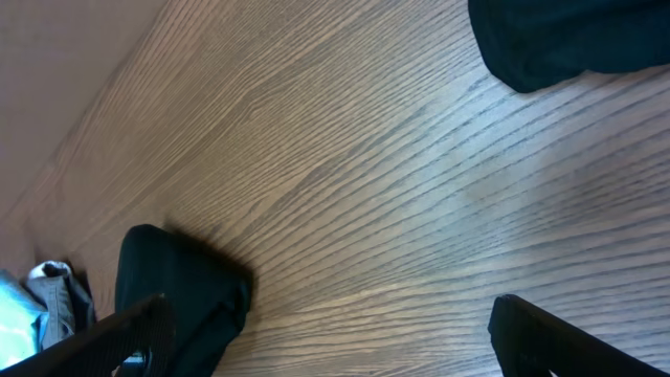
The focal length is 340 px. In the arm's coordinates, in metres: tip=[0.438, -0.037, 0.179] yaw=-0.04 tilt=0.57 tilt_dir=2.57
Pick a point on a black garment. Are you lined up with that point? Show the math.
Black garment: pixel (548, 40)
Going straight down, the gripper lands at: (452, 200)
Offset right in the image ≈ 0.052 m
Offset up in the image ≈ 0.102 m
Image right, in the arm's axes = (cos(yaw), sin(yaw)) = (cos(-0.04), sin(-0.04)) = (0.999, -0.040)
Image up, in the arm's axes = (-sin(yaw), cos(yaw)) = (0.040, 0.999)
Move = offset right × image right + offset up × image up = 0.052 × (0.999, -0.040) + 0.102 × (0.040, 0.999) = (0.056, 0.100) m
Goal = tip + move = (0.438, -0.037) + (0.056, 0.100) = (0.494, 0.063) m
Length of the move = √(0.056² + 0.100²) = 0.115 m
Lined up (within 0.02 m)? 0.115 ≥ 0.02, so no
